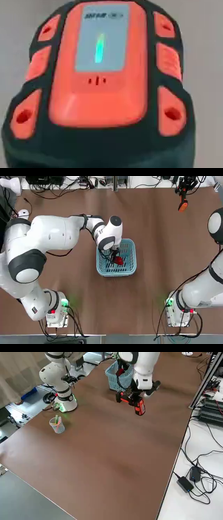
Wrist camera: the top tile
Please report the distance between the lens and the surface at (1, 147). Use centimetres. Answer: About 51.3 cm.
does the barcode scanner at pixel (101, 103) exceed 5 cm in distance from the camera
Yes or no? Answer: yes
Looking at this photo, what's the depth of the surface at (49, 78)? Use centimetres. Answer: Roughly 11.9 cm.
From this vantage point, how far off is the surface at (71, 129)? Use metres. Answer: Maybe 0.101 m.
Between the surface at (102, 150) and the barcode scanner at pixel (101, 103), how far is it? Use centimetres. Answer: About 1.7 cm.
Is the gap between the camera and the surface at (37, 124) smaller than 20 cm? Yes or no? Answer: yes
